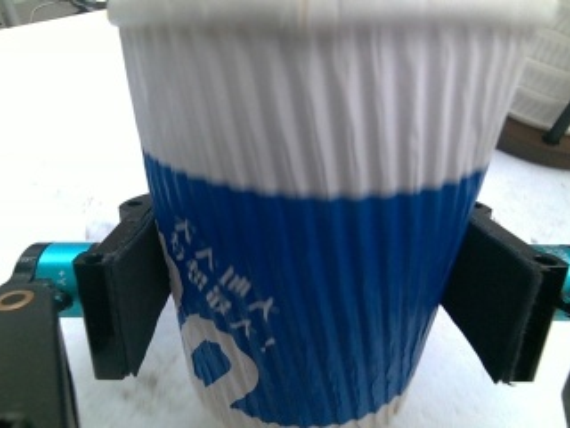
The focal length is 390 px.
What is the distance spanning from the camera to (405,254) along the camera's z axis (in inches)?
2.60

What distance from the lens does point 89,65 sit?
238 millimetres

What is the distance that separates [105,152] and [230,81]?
0.498ft

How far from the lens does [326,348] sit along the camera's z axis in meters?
0.07

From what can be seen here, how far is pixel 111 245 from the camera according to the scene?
0.07 meters

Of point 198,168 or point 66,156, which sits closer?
point 198,168

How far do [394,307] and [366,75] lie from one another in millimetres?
41

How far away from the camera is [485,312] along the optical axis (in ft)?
0.27

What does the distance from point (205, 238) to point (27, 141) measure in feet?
0.54

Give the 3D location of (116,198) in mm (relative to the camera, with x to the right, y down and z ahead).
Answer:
(-72, -6, 161)

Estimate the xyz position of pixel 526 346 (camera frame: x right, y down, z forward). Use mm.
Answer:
(47, 26, 77)

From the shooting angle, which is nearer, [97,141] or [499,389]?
[499,389]

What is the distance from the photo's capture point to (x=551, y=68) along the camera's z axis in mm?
196

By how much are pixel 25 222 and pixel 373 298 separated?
14.3cm

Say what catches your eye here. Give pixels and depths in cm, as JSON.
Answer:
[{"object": "blue-and-white ribbed paper cup", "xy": [305, 268], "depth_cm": 6.3}]

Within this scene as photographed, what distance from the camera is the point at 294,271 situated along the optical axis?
2.48 inches

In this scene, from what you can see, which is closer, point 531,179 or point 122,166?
point 122,166

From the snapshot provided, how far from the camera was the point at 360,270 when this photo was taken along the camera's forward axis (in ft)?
0.21
